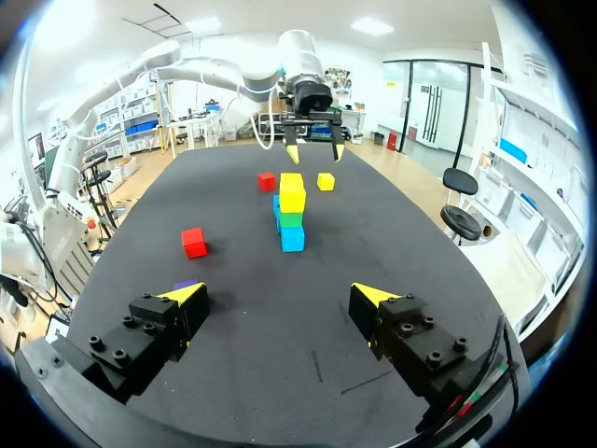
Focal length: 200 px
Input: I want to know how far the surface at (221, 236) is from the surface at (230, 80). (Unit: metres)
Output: Somewhere around 0.41 metres.
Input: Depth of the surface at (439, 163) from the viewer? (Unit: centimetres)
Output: Maybe 291 centimetres.
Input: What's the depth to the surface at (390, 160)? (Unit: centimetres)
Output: Close to 328 centimetres.
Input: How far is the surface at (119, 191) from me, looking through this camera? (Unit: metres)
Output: It's 2.05 metres away.
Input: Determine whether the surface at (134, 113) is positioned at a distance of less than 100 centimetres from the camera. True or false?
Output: false
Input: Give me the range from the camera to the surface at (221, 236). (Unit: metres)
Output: Roughly 0.30 metres from the viewpoint.
